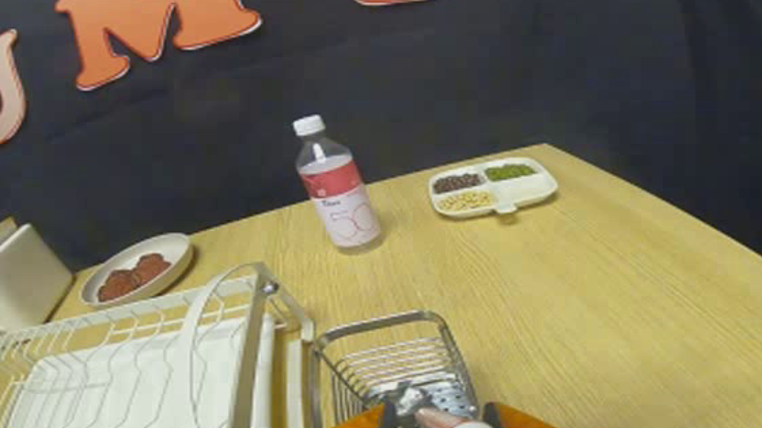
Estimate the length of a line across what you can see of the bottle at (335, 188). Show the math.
True size ≈ 15.3 cm
Edge pixels: (307, 117), (358, 246)
Apparent size = √((358 − 307)² + (246 − 117)²) = 139 px
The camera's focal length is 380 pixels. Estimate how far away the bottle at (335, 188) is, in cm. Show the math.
Distance = focal length × true size ÷ apparent size = 380 × 15.3 ÷ 139 = 41.8 cm
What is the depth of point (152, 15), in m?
0.427
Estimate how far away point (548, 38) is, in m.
0.584
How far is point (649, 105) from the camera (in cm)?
62.9
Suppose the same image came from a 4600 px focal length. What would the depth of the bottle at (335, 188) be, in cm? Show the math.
Distance = focal length × true size ÷ apparent size = 4600 × 15.3 ÷ 139 = 506.3 cm
